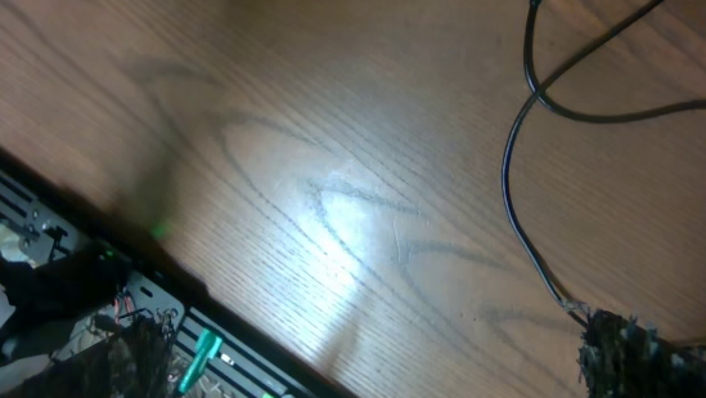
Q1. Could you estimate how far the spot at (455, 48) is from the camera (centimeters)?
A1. About 32.3 centimeters

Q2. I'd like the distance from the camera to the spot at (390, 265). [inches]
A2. About 14.8 inches

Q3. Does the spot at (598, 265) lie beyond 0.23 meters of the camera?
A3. Yes

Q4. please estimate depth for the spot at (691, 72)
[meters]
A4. About 0.284 meters

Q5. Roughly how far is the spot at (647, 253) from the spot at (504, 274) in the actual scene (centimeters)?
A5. About 10.9 centimeters

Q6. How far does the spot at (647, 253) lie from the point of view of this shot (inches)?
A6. About 12.4 inches

